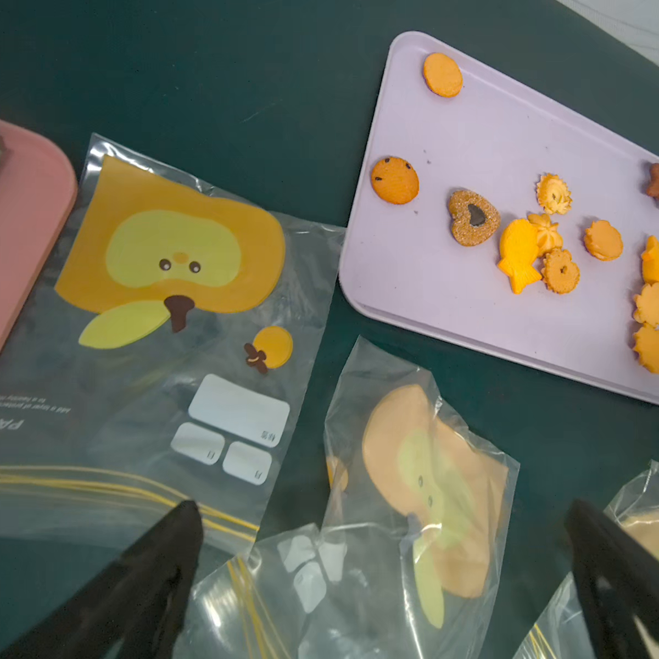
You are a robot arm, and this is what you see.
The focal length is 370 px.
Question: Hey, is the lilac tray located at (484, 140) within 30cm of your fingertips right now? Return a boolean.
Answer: False

